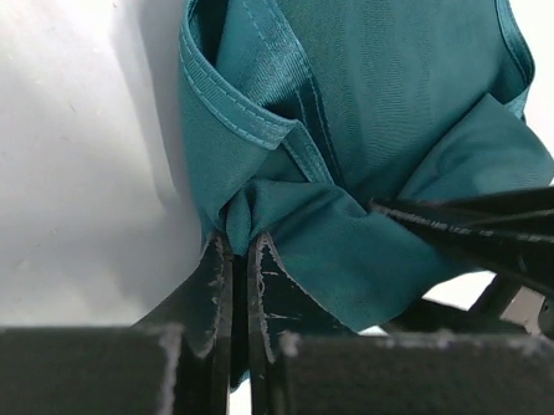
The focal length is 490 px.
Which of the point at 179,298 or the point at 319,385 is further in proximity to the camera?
the point at 179,298

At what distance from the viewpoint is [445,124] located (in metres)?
0.22

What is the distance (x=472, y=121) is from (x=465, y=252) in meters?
0.09

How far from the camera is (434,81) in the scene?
0.21 m

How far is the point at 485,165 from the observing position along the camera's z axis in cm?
20.7

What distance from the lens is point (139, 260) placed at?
13.8cm

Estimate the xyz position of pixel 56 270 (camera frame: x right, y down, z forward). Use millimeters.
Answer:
(-57, 16, 121)

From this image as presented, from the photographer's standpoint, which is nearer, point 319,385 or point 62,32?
point 319,385

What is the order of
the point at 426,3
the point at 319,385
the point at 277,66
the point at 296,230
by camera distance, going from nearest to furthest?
the point at 319,385 → the point at 277,66 → the point at 296,230 → the point at 426,3

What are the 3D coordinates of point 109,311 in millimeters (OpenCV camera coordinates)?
(-48, 29, 136)

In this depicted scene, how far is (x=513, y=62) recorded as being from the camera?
0.842 feet

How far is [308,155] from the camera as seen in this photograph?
0.16m

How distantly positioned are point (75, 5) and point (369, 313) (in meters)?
0.13

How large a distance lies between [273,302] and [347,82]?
10.7 centimetres

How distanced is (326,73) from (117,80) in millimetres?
75

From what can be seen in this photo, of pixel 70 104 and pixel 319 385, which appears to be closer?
pixel 319 385

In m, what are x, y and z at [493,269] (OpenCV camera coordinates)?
(0.067, 0.019, 0.157)

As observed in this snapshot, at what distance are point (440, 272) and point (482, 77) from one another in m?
0.12

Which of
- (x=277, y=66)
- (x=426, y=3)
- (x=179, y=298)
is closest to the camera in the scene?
(x=179, y=298)

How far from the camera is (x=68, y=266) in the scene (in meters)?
0.12

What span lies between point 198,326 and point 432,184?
14.8 centimetres

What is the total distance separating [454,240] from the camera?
163 millimetres

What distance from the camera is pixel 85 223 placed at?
0.12 meters
